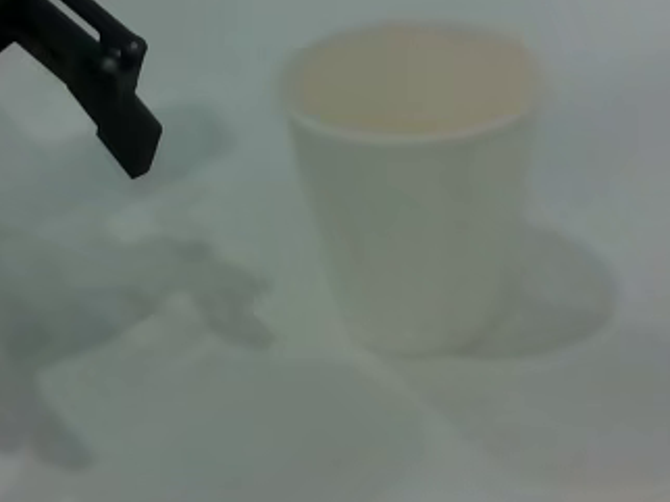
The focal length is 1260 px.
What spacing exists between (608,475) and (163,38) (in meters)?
0.320

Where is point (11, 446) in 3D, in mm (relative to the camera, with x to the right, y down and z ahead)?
(-97, 59, 374)

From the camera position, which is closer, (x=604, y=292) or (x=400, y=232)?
(x=400, y=232)

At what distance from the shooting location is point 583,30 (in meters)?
0.562

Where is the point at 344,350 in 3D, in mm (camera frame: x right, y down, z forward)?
(3, 32, 401)

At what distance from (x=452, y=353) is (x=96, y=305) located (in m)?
0.123

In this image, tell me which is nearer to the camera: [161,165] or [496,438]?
[496,438]

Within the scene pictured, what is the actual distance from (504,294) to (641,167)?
0.311ft

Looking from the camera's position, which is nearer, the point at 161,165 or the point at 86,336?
the point at 86,336

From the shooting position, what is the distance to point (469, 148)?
336 millimetres

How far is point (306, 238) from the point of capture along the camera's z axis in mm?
451

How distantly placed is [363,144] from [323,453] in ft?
0.305

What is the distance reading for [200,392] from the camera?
1.273 feet

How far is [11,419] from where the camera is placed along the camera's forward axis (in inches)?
15.07

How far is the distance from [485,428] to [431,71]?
0.108 meters

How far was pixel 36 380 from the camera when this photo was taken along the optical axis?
39.7 cm

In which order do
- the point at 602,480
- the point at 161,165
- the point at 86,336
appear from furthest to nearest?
the point at 161,165 → the point at 86,336 → the point at 602,480

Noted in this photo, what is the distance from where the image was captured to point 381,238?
362mm

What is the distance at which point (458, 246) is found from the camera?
1.201 ft

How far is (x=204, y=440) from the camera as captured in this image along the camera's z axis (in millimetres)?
371

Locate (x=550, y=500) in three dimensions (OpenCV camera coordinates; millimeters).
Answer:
(59, 68, 346)

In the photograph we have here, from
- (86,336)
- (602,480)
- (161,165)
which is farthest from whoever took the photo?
(161,165)

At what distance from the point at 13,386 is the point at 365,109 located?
0.141 m
